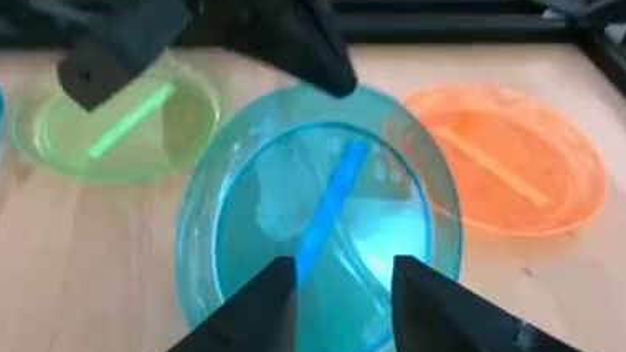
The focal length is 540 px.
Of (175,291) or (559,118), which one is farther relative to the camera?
(559,118)

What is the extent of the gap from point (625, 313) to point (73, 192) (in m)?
0.340

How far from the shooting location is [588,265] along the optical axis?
1.094 feet

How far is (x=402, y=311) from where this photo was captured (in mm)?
98

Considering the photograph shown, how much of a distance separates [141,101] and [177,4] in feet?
0.786

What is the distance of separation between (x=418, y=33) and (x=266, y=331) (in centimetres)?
46.6

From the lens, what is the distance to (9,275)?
29.0 cm

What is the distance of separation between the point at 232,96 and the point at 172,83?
50 mm

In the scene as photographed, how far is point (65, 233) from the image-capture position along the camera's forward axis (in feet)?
1.031

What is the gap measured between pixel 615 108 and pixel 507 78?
0.089 m

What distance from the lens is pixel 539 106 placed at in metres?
0.447

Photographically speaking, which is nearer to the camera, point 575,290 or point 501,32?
point 575,290

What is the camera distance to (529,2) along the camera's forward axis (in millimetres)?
540

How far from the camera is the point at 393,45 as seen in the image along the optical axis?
50.2cm

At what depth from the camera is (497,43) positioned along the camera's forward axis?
0.519m

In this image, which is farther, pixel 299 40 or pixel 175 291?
pixel 175 291

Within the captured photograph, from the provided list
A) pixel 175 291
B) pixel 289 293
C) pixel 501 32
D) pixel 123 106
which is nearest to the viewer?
pixel 289 293

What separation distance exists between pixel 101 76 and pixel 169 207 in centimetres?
16.6

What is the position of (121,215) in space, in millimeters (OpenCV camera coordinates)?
(-119, 25, 329)

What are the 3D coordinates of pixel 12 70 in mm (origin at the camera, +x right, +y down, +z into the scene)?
(-244, -86, 425)

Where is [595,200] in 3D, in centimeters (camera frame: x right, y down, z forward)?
(19.1, 1.7, 37.0)

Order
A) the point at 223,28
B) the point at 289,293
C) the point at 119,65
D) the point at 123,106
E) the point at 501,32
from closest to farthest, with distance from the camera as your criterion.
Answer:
1. the point at 289,293
2. the point at 119,65
3. the point at 223,28
4. the point at 123,106
5. the point at 501,32

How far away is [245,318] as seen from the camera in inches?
2.97
